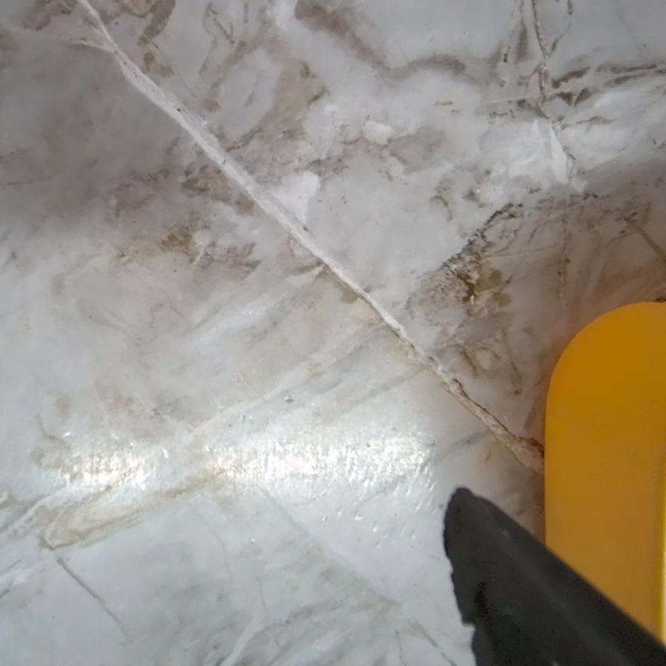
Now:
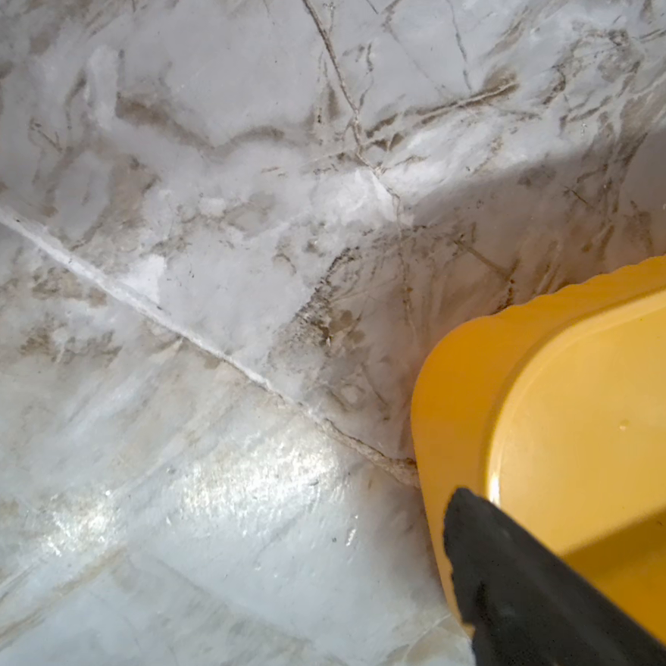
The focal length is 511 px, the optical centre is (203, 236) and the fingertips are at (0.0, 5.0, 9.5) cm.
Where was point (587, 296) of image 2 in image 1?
out of view
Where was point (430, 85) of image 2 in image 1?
[631, 41]
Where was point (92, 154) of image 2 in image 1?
[264, 53]
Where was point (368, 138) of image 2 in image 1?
[554, 88]
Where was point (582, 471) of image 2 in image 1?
out of view
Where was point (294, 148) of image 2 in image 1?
[473, 85]
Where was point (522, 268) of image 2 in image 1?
out of view
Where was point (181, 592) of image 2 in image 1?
[278, 525]
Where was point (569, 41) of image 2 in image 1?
out of view
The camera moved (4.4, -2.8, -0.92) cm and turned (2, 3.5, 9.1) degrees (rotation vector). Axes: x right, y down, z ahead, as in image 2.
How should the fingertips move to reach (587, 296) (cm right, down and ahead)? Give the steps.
Same point in image 1: out of view, so can't triangulate
Depth by eye ≈ 19.6 cm
Right of the camera ≈ 14.7 cm
Down from the camera ≈ 2.1 cm
From the fingertips = (right, down, depth) − fingertips = (14.7, 2.1, 19.6) − (0.0, 5.0, 9.5) = (14.7, -2.9, 10.1) cm
Would the fingertips close on that exact spot? no
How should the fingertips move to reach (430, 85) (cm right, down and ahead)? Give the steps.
Same point in image 1: (631, 41)
Lens distortion: small
Corrected for the turn = (631, 41) rotated by (-2, -3.5, -9.1) degrees = (543, 11)
Shift in x = 543 − 430 = 113 px
Pixels from centre = 543 − 203 = 340 px
Depth = (focal length × move right − pixels from centre × move ahead) / shift = (511 × 4.4 − 340 × (-0.92)) / 113 = (2248.4 − (-312.8)) / 113 = 2561.2 / 113 = 22.7 cm
Right of the camera ≈ 10.1 cm
Down from the camera ≈ -6.3 cm
From the fingertips = (right, down, depth) − fingertips = (10.1, -6.3, 22.7) − (0.0, 5.0, 9.5) = (10.1, -11.3, 13.2) cm
Would the fingertips close on that exact spot? no
